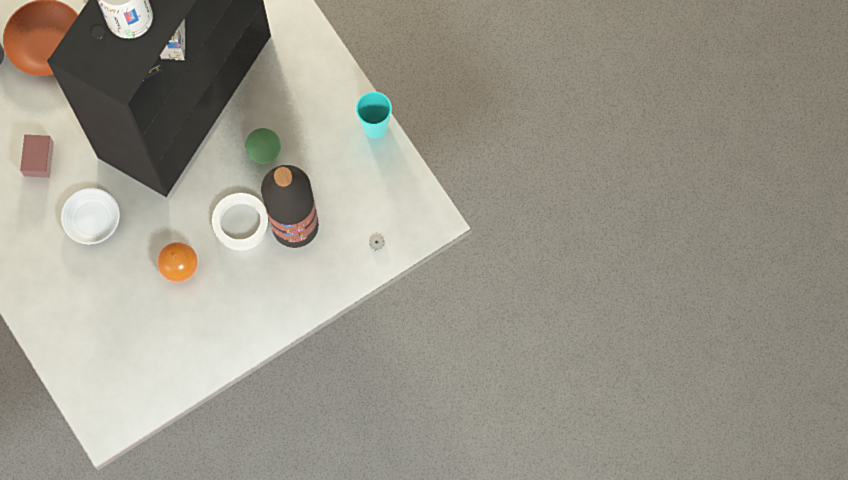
Operator: Can you tell how far the bottle located at 290,206 is from the camera?
[a] 1.9 m
[b] 1.0 m
[c] 3.6 m
Robot: [c] 3.6 m
Operator: Can you measure the bottle located at 290,206 to the cup located at 374,113?
[a] 0.6 m
[b] 0.2 m
[c] 0.4 m
[d] 0.1 m
Robot: [c] 0.4 m
Operator: Would you say the cup located at 374,113 lies more than 3 m from where the camera is?
[a] No
[b] Yes
Robot: [b] Yes
Operator: How far back from the lens is the spot at pixel 152,302?
[a] 1.8 m
[b] 3.8 m
Robot: [b] 3.8 m
Operator: Is the spot at pixel 322,5 nearer to the camera than the ball located at 263,145, or the other way round?
[a] the ball located at 263,145
[b] the spot at pixel 322,5
Robot: [a] the ball located at 263,145
Operator: Range to the spot at pixel 180,263?
[a] 2.1 m
[b] 3.8 m
Robot: [b] 3.8 m
Operator: What's the camera's distance to the spot at pixel 234,12?
[a] 17.8 m
[b] 3.8 m
[c] 8.2 m
[d] 1.8 m
Robot: [b] 3.8 m
Operator: So how far away from us is the spot at pixel 380,99 in this picture?
[a] 3.9 m
[b] 7.9 m
Robot: [a] 3.9 m
